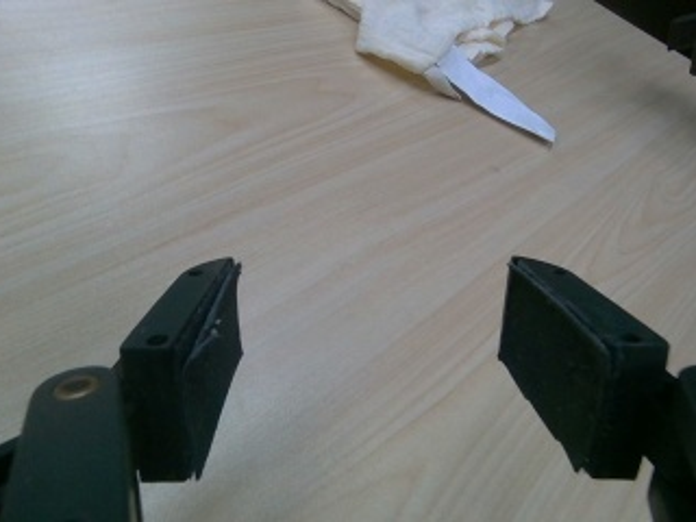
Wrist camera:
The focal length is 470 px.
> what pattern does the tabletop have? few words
light wood grain
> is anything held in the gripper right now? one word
No
> what depth is the spot at pixel <142, 201> at
In centimeters, please.
The spot at pixel <142, 201> sits about 19.2 centimetres away.
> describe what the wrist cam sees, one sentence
Two black gripper fingers are open over a light wood-look table, with a whitish cloth and a pale tag-like strip sticking out of it near the top edge.
